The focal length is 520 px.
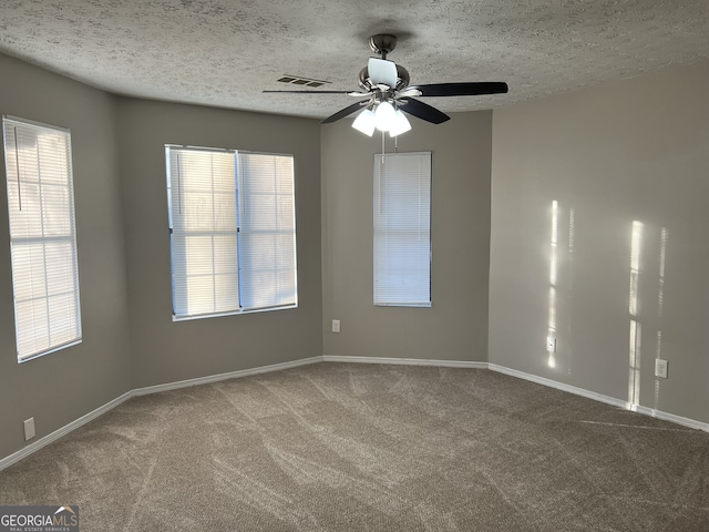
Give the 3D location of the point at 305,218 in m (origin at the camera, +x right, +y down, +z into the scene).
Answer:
(-0.47, -0.45, 5.01)

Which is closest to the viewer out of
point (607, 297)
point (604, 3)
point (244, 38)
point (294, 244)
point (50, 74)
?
point (604, 3)

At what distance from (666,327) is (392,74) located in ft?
8.77

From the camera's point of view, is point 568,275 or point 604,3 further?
point 568,275

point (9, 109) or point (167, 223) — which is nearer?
point (9, 109)

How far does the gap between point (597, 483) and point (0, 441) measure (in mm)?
3370

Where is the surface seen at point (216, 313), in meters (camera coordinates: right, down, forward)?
(-1.21, 0.41, 4.62)

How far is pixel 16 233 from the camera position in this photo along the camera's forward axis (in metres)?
3.15

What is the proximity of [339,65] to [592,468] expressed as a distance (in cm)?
282

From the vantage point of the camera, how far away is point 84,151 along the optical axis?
3.74 metres

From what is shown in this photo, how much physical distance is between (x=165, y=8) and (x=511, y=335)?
3729 mm

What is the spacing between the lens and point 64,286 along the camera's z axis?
355 centimetres

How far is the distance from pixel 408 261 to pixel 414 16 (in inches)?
108

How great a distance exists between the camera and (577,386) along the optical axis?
13.9ft

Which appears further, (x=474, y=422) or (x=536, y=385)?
(x=536, y=385)

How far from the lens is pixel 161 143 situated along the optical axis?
4.26 m

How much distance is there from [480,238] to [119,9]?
136 inches

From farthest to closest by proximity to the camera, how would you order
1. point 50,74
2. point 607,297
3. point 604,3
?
1. point 607,297
2. point 50,74
3. point 604,3

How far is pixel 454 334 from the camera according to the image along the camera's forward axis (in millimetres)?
4977

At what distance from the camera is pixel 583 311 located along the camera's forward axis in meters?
4.16

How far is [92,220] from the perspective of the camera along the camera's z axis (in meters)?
3.81

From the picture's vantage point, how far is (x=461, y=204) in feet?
16.0

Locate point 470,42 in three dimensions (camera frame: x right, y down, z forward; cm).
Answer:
(64, -123, 289)
